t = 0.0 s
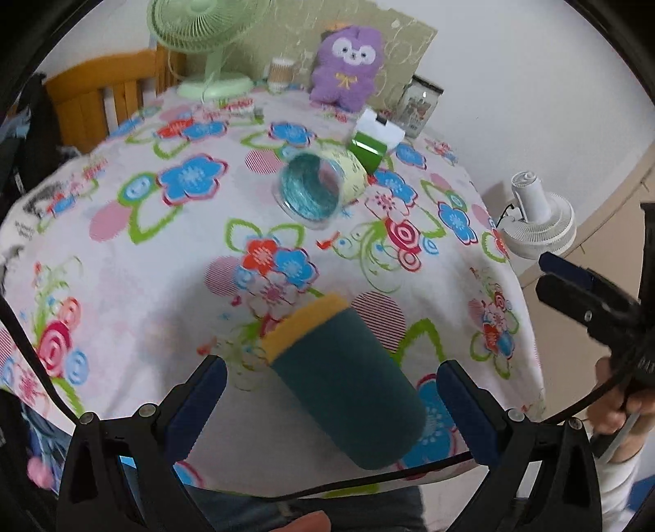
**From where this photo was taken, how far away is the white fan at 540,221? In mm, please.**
543

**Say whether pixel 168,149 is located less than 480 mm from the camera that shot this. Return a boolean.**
true

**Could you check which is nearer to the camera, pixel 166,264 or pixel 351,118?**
pixel 166,264

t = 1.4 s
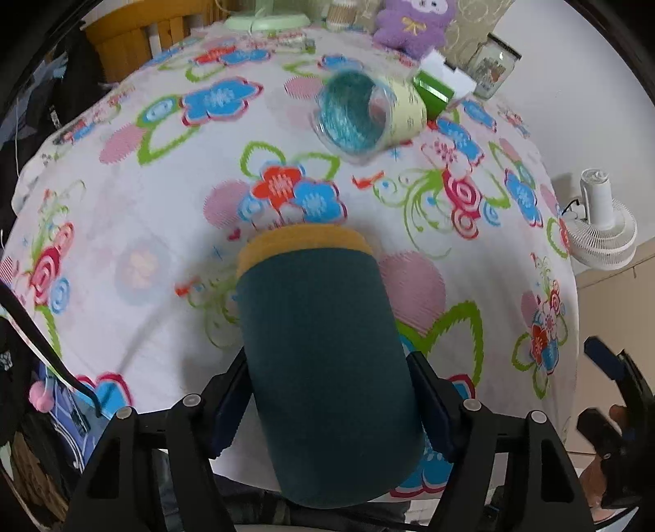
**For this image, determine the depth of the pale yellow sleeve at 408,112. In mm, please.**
145

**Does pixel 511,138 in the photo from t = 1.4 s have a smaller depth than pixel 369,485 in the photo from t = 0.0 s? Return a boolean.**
false

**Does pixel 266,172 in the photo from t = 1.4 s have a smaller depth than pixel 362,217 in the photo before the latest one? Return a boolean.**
true

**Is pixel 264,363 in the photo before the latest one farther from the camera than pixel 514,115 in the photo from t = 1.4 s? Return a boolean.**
false

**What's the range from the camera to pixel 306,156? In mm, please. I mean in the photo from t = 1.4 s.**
175

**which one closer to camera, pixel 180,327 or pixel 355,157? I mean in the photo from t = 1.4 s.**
pixel 180,327

